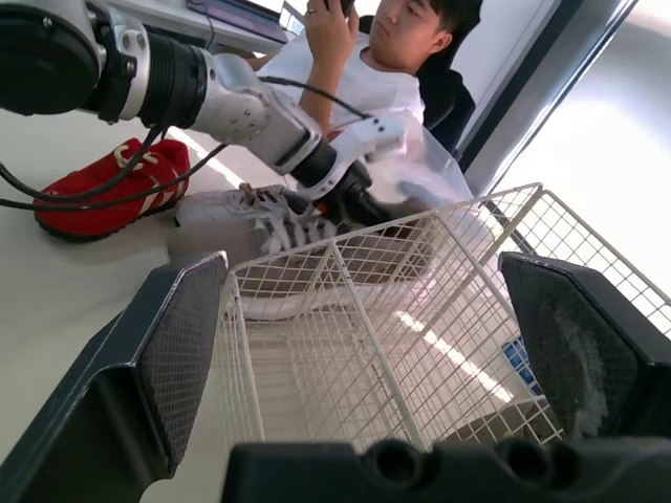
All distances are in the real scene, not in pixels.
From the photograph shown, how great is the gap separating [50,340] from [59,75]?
18.6 centimetres

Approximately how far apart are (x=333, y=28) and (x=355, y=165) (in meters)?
0.368

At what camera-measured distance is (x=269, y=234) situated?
0.386 metres

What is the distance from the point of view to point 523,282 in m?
0.090

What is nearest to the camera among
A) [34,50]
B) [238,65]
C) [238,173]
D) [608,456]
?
[608,456]

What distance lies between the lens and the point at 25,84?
222mm

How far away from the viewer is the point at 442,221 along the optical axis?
0.308 m

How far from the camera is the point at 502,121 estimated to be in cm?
106.7

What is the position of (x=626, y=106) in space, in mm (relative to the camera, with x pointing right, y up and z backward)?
(687, 346, -944)

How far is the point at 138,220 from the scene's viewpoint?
1.363 ft

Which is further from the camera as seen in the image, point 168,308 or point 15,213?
point 15,213

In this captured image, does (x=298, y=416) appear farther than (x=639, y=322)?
Yes

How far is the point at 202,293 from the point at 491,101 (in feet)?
3.769

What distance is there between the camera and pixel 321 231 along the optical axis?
0.406 m

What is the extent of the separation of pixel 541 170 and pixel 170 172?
102.0 centimetres

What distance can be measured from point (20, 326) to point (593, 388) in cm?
35.7

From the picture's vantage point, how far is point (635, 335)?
61 mm

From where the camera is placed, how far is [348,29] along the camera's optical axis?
2.150ft

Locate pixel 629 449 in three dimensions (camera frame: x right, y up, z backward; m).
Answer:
(0.034, -0.023, -0.046)

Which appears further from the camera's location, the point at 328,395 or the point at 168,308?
the point at 328,395

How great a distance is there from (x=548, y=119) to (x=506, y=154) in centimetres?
14.3

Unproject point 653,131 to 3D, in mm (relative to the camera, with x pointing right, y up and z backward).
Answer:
(709, 270, -890)

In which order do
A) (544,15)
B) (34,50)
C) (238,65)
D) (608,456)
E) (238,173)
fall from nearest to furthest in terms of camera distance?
(608,456)
(34,50)
(238,65)
(238,173)
(544,15)
